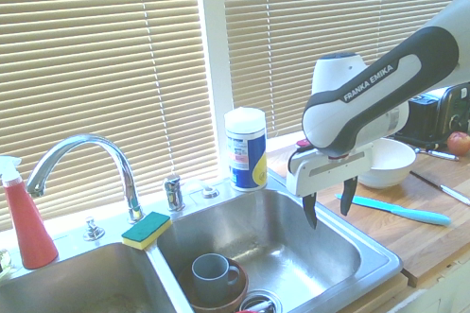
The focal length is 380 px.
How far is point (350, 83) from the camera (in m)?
0.50
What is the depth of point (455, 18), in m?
0.41
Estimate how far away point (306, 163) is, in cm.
68.2
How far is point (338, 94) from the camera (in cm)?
52.0
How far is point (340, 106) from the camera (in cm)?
51.8
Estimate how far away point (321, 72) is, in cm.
64.3
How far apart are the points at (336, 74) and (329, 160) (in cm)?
16.7
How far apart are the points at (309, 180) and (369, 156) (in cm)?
15.0
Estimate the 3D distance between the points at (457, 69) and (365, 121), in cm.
12.6
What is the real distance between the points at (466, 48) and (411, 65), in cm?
5.7
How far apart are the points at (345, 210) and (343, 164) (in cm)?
12.8
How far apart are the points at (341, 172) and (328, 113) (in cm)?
24.1
